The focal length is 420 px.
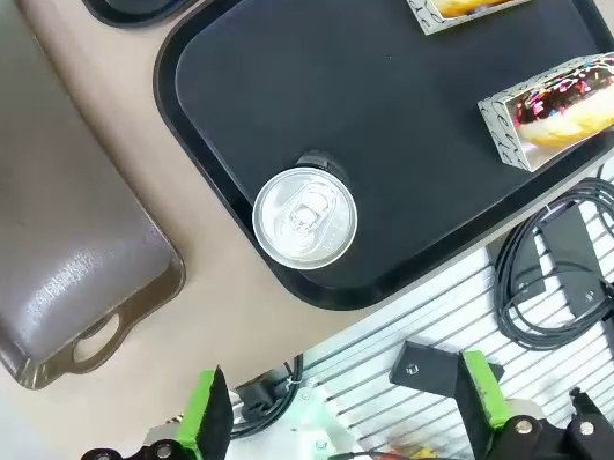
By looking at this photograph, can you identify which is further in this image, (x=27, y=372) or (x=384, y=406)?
(x=384, y=406)

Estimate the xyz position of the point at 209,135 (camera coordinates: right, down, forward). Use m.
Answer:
(-0.075, -0.073, 0.313)

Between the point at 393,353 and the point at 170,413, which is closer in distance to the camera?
the point at 170,413

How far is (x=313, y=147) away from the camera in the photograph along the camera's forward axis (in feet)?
1.017

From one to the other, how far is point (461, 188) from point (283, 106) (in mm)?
150

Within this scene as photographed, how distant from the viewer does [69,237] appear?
344 mm

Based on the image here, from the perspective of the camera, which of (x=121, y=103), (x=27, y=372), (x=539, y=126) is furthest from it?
(x=27, y=372)

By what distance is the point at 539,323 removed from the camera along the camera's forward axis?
50.0 cm

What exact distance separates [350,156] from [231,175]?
0.303 ft

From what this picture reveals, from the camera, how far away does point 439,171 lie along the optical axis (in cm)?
30.8

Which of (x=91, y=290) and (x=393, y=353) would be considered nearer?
(x=91, y=290)

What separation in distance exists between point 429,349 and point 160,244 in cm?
36.6

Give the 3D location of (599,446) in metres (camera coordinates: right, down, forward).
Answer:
(0.071, 0.051, 0.073)

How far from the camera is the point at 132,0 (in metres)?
0.283

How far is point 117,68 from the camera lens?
30.2cm

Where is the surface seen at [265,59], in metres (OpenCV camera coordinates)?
(-0.031, -0.127, 0.294)

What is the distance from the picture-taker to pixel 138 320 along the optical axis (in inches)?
13.37

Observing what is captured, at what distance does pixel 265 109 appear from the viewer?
30.4 cm

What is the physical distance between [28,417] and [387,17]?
0.610 metres

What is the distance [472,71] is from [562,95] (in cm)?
8.9

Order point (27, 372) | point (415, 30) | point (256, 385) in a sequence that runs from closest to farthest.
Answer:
point (415, 30), point (27, 372), point (256, 385)

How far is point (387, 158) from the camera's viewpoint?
30.8 centimetres

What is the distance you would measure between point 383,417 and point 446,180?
40.1cm
